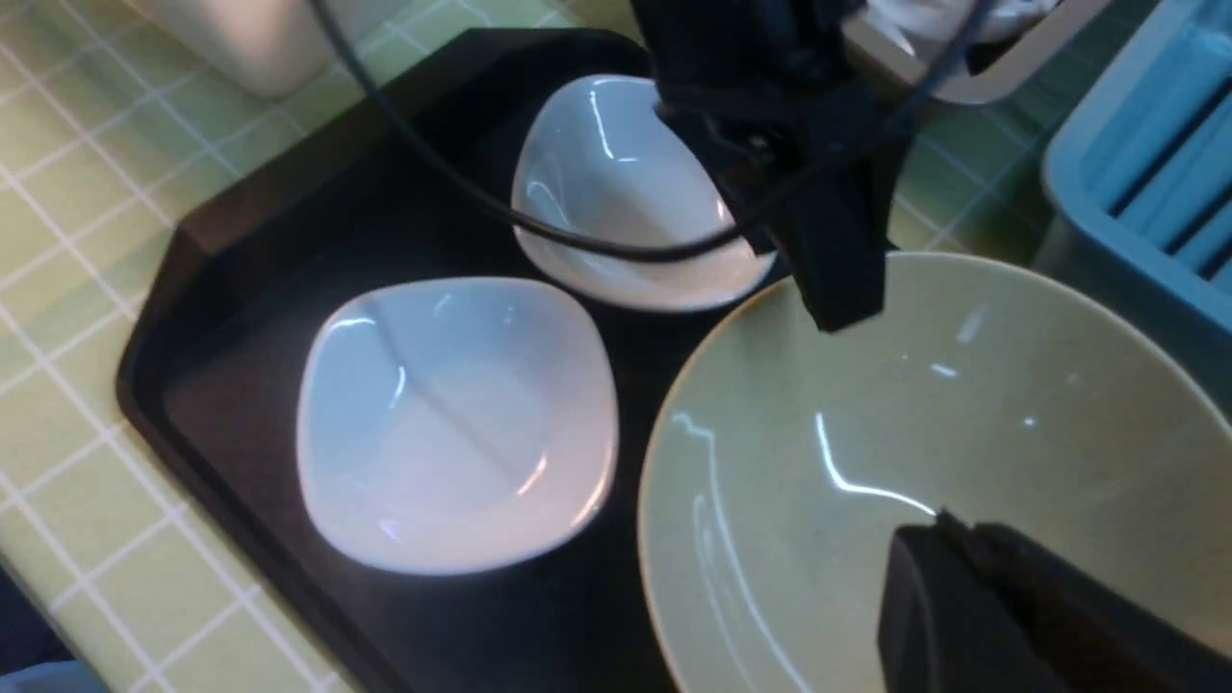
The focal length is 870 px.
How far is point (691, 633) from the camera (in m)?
0.314
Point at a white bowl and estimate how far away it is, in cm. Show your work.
Pixel: (455, 436)
Edges: (297, 435), (616, 416)
Apparent span = sqrt((616 - 297)^2 + (435 - 416)^2) = 320 px
Actual span ≈ 13.0 cm
Depth = focal length * actual span / apparent span = 870 * 13.0 / 320 = 35.3 cm
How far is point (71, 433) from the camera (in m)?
0.376
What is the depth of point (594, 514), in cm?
34.8
